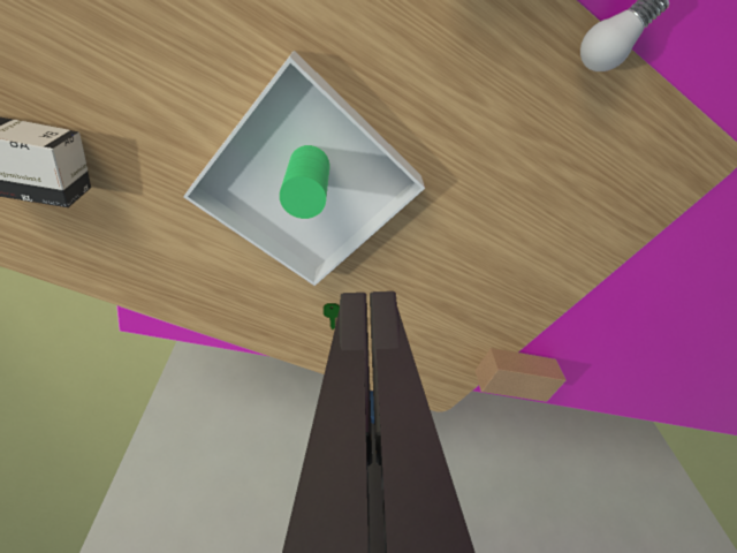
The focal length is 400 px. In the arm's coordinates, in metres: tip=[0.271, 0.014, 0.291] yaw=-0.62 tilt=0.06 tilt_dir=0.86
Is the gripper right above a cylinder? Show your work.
Cylinder: at (305, 182)
Going straight down, the gripper lands at: (358, 91)
Error right in the image ≈ -0.038 m
Error up in the image ≈ -0.042 m
Image right, in the arm's axes = (cos(yaw), sin(yaw)) = (cos(-0.62), sin(-0.62)) = (0.814, -0.581)
Image up, in the arm's axes = (-sin(yaw), cos(yaw)) = (0.581, 0.814)
Move = error right × image right + error up × image up = -0.038 × (0.814, -0.581) + (-0.042) × (0.581, 0.814) = (-0.055, -0.012) m
Target = tip + move = (0.271, 0.014) + (-0.055, -0.012) = (0.216, 0.002) m
Distance to move = √((-0.055)² + (-0.012)²) = 0.056 m
Lined up (within 0.02 m)? 0.056 ≥ 0.02, so no
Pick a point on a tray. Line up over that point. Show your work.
Tray: at (265, 160)
Going straight down, the gripper lands at: (358, 91)
Error right in the image ≈ -0.076 m
Error up in the image ≈ -0.048 m
Image right, in the arm's axes = (cos(yaw), sin(yaw)) = (cos(-0.62), sin(-0.62)) = (0.814, -0.581)
Image up, in the arm's axes = (-sin(yaw), cos(yaw)) = (0.581, 0.814)
Move = error right × image right + error up × image up = -0.076 × (0.814, -0.581) + (-0.048) × (0.581, 0.814) = (-0.090, 0.005) m
Target = tip + move = (0.271, 0.014) + (-0.090, 0.005) = (0.181, 0.019) m
Distance to move = √((-0.090)² + 0.005²) = 0.090 m
Lined up already (within 0.02 m)? 0.090 ≥ 0.02, so no
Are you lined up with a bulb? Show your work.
Bulb: at (618, 35)
Going straight down, the gripper lands at: (358, 91)
Error right in the image ≈ 0.166 m
Error up in the image ≈ 0.035 m
Image right, in the arm's axes = (cos(yaw), sin(yaw)) = (cos(-0.62), sin(-0.62)) = (0.814, -0.581)
Image up, in the arm's axes = (-sin(yaw), cos(yaw)) = (0.581, 0.814)
Move = error right × image right + error up × image up = 0.166 × (0.814, -0.581) + 0.035 × (0.581, 0.814) = (0.155, -0.068) m
Target = tip + move = (0.271, 0.014) + (0.155, -0.068) = (0.426, -0.054) m
Distance to move = √(0.155² + (-0.068)²) = 0.169 m
Lined up (within 0.02 m)? 0.169 ≥ 0.02, so no
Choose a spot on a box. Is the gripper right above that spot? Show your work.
Box: at (42, 164)
Going straight down, the gripper lands at: (358, 91)
Error right in the image ≈ -0.225 m
Error up in the image ≈ -0.032 m
Image right, in the arm's axes = (cos(yaw), sin(yaw)) = (cos(-0.62), sin(-0.62)) = (0.814, -0.581)
Image up, in the arm's axes = (-sin(yaw), cos(yaw)) = (0.581, 0.814)
Move = error right × image right + error up × image up = -0.225 × (0.814, -0.581) + (-0.032) × (0.581, 0.814) = (-0.202, 0.105) m
Target = tip + move = (0.271, 0.014) + (-0.202, 0.105) = (0.069, 0.119) m
Distance to move = √((-0.202)² + 0.105²) = 0.228 m
Lined up (within 0.02 m)? 0.228 ≥ 0.02, so no
